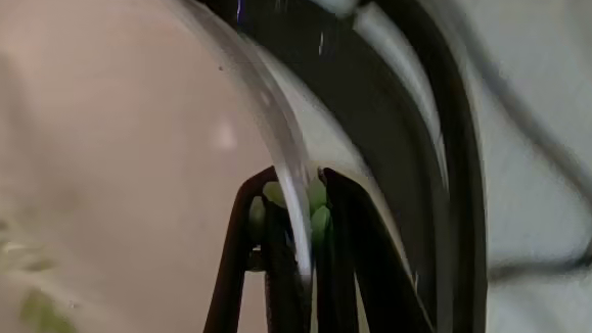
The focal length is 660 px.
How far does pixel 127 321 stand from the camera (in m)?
0.176

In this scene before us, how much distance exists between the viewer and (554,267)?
0.392 metres

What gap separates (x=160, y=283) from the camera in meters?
0.174

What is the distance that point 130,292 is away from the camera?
0.176 m

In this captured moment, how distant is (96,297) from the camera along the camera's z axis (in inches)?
6.99

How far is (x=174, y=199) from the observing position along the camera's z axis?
17.0cm

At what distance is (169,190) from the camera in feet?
0.559

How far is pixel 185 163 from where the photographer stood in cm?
16.9
